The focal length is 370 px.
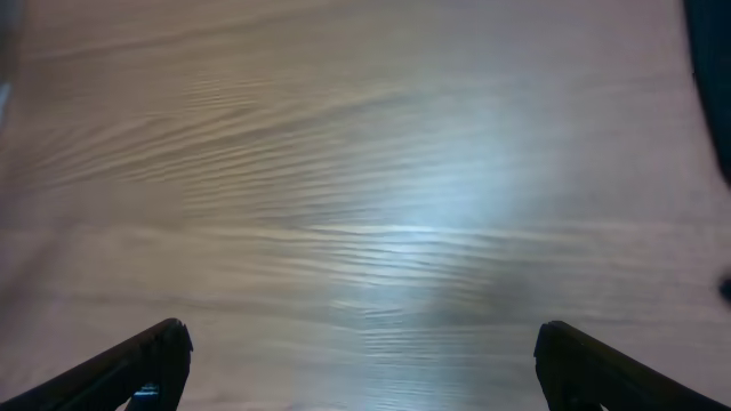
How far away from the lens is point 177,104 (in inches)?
15.64

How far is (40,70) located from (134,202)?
0.748 ft

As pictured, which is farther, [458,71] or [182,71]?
[182,71]

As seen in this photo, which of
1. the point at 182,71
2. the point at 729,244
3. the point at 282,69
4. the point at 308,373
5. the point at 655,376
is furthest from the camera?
the point at 182,71

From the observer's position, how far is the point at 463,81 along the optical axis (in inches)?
12.59

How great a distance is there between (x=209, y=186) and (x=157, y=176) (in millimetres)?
68

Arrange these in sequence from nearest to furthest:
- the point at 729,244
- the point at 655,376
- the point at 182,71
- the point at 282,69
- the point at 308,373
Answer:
the point at 655,376, the point at 729,244, the point at 308,373, the point at 282,69, the point at 182,71

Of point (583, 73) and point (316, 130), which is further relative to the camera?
point (316, 130)

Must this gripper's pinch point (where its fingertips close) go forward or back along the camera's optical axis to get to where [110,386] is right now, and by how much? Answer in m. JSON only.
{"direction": "back", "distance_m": 0.029}

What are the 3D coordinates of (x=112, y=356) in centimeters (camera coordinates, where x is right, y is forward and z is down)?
(-4.7, 6.9, 2.9)

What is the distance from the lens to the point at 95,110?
427mm

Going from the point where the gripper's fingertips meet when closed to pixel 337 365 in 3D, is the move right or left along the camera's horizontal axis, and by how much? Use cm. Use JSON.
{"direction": "left", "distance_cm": 2.2}

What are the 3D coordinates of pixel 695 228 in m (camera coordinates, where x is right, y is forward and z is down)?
(0.243, 0.268, 0.018)

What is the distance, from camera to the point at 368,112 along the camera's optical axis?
1.116 feet

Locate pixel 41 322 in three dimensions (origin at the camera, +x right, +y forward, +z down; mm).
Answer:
(-371, 425, 137)

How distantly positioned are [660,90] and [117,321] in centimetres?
55.0

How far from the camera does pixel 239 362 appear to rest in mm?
356

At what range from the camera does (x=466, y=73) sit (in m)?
0.320

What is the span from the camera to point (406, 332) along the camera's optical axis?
317 mm

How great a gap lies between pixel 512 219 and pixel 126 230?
1.294 feet

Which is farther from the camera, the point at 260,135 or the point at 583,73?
the point at 260,135

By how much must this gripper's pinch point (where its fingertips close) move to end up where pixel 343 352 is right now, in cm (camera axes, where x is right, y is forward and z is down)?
(-1.7, 23.5, 9.8)

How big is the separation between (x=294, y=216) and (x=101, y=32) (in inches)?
13.22

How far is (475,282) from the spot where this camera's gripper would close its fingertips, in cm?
23.2

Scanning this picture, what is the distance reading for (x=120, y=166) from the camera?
0.411m

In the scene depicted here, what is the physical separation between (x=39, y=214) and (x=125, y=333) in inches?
7.43

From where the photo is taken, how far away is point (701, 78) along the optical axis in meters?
0.273
